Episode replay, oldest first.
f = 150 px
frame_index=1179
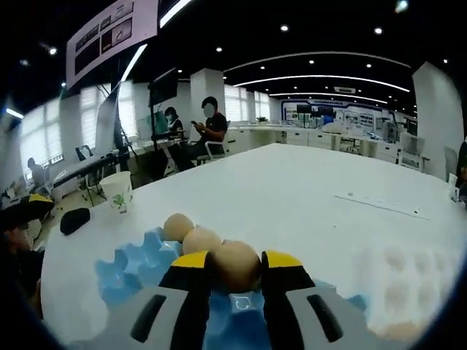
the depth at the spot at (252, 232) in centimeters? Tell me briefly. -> That's 21.6 cm.
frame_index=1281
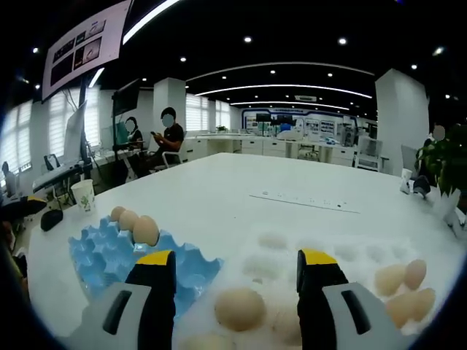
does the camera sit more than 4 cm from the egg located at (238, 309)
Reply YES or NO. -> YES.
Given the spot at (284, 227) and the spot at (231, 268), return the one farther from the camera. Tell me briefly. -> The spot at (284, 227) sits farther back.
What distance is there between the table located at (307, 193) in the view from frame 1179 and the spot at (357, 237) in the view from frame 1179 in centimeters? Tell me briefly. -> That's roughly 16.0 cm.
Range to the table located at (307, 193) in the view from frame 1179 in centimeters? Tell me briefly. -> Roughly 31.3 cm from the viewpoint.
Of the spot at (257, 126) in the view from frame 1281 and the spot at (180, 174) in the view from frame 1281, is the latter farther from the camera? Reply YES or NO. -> NO.
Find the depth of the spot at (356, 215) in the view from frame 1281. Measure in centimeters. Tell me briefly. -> Looks like 27.2 cm.
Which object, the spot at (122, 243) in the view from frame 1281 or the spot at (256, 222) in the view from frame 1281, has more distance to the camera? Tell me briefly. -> The spot at (256, 222) in the view from frame 1281 is deeper.
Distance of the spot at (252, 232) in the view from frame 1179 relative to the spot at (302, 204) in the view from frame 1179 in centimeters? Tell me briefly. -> About 12.1 cm, straight-line.
